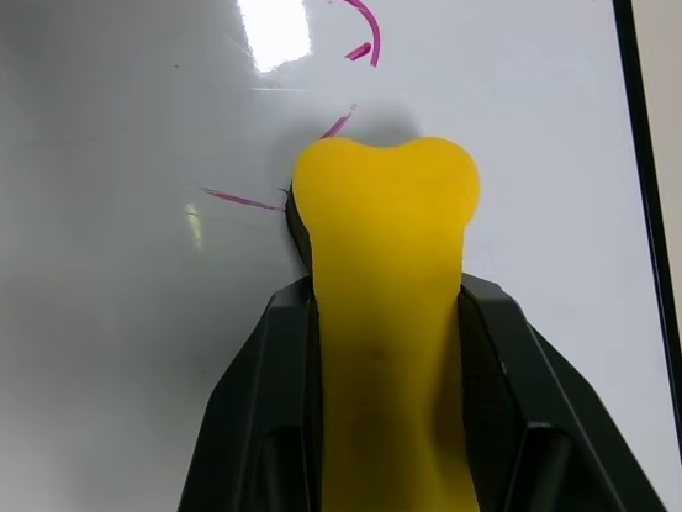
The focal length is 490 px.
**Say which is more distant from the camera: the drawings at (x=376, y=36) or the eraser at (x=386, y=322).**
the drawings

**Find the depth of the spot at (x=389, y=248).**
approximately 82 millimetres

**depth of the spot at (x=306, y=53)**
approximately 101 millimetres

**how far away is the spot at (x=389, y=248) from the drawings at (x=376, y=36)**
approximately 51 millimetres

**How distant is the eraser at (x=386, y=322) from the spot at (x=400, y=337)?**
approximately 3 millimetres

